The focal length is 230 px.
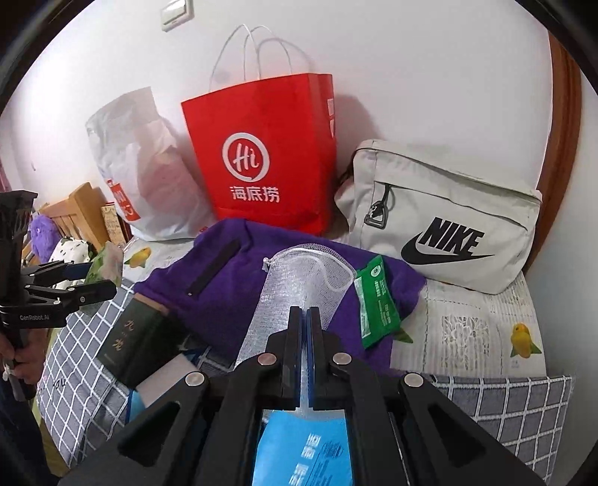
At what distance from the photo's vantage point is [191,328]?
0.867 feet

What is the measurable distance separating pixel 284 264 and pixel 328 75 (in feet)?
1.008

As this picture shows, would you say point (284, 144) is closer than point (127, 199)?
Yes

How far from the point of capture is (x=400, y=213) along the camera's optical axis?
29.3cm

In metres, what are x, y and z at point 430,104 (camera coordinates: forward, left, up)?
(0.295, -0.223, 0.264)

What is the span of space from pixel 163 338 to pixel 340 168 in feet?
1.329

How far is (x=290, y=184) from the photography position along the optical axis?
1.106ft

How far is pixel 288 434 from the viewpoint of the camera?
0.147 metres

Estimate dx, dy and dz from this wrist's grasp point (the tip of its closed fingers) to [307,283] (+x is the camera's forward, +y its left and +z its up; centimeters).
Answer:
(1.4, -0.1, 1.8)

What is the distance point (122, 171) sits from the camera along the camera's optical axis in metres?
0.304

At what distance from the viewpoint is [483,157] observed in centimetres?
32.0

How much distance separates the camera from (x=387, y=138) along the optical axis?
36.4cm

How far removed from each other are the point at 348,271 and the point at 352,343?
14.3 centimetres

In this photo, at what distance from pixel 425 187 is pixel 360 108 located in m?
0.194

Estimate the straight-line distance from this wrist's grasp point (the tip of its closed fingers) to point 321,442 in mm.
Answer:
114

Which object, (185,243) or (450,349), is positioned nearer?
(450,349)

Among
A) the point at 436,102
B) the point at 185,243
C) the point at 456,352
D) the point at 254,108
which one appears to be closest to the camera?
the point at 456,352

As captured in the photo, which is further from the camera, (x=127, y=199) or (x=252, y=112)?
(x=127, y=199)

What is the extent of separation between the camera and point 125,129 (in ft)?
0.857

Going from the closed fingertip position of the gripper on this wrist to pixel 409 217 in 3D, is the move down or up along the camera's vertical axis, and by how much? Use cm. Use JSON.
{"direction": "up", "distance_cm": 8.6}

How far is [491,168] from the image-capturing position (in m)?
0.246

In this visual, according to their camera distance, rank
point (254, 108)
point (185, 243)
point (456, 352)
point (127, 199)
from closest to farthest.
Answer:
point (456, 352)
point (254, 108)
point (127, 199)
point (185, 243)

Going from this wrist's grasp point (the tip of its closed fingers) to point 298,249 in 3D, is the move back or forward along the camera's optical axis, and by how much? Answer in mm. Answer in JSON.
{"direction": "forward", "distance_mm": 30}

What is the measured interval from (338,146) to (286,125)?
0.505 ft

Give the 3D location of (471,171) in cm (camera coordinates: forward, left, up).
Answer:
(24.8, -23.9, 11.8)

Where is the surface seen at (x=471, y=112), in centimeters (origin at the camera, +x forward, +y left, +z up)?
(27.4, -30.6, 25.8)

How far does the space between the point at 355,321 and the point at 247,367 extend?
23.0 centimetres
